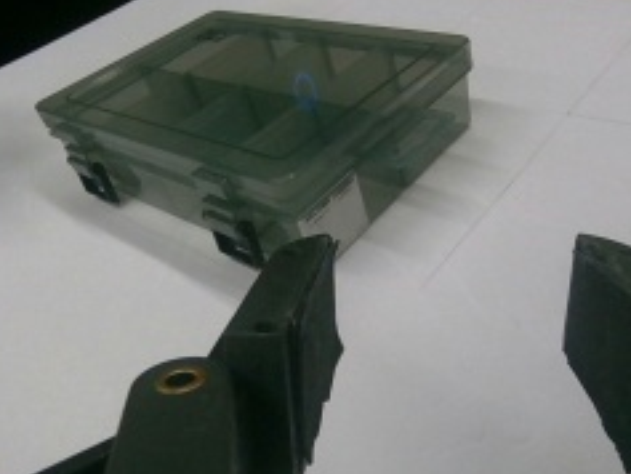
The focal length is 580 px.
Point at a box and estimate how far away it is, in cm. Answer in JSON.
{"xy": [267, 134], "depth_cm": 25.5}
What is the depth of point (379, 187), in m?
0.254
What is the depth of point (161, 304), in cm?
24.8
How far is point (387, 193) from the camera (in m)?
0.261
